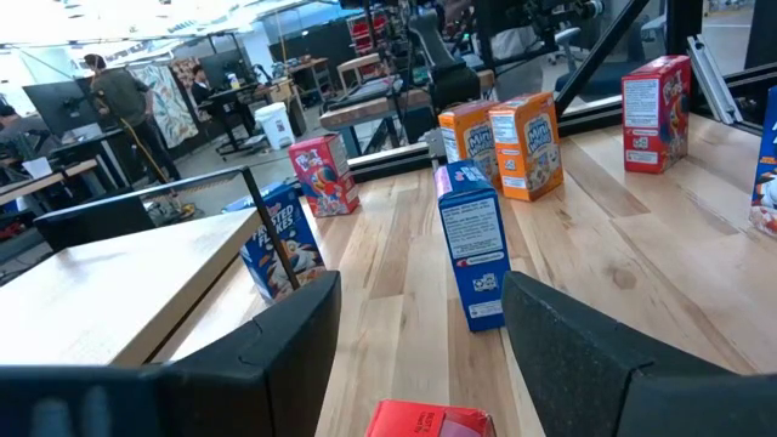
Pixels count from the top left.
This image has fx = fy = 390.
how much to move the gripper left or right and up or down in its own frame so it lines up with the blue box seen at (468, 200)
Right by 43mm / down by 25mm
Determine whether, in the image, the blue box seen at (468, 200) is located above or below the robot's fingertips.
Above
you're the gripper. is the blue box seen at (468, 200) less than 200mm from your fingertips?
Yes
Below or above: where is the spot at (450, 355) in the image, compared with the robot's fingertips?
Below
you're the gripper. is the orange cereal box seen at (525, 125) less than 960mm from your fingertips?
Yes
